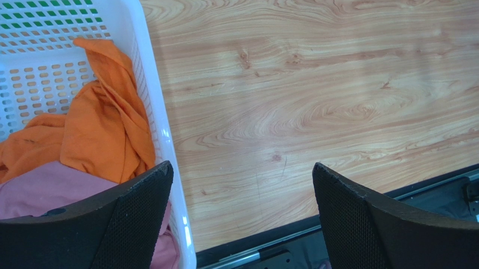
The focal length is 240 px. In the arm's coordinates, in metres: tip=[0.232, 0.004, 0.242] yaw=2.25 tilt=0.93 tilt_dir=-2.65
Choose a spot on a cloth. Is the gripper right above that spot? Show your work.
Cloth: at (95, 138)
Where the gripper would land: (206, 152)
Offset right in the picture ≈ -0.128 m
Offset up in the picture ≈ 0.018 m
Picture right, in the arm's axes = (cos(yaw), sin(yaw)) = (cos(2.25), sin(2.25)) = (-0.628, 0.778)
Picture up, in the arm's axes = (-sin(yaw), cos(yaw)) = (-0.778, -0.628)
Move = offset right * picture right + offset up * picture up = -0.128 * (-0.628, 0.778) + 0.018 * (-0.778, -0.628) = (0.066, -0.111) m
Goal = tip + move = (0.232, 0.004) + (0.066, -0.111) = (0.298, -0.107) m
Distance to move = sqrt(0.066^2 + (-0.111)^2) = 0.129 m
Lined up (within 0.02 m)? 0.129 >= 0.02, so no
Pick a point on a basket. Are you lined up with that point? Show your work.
Basket: at (45, 70)
Where the gripper would land: (206, 152)
Offset right in the picture ≈ -0.213 m
Offset up in the picture ≈ 0.107 m
Picture right, in the arm's axes = (cos(yaw), sin(yaw)) = (cos(2.25), sin(2.25)) = (-0.628, 0.778)
Picture up, in the arm's axes = (-sin(yaw), cos(yaw)) = (-0.778, -0.628)
Move = offset right * picture right + offset up * picture up = -0.213 * (-0.628, 0.778) + 0.107 * (-0.778, -0.628) = (0.051, -0.233) m
Goal = tip + move = (0.232, 0.004) + (0.051, -0.233) = (0.283, -0.229) m
Distance to move = sqrt(0.051^2 + (-0.233)^2) = 0.239 m
Lined up (within 0.02 m)? 0.239 >= 0.02, so no
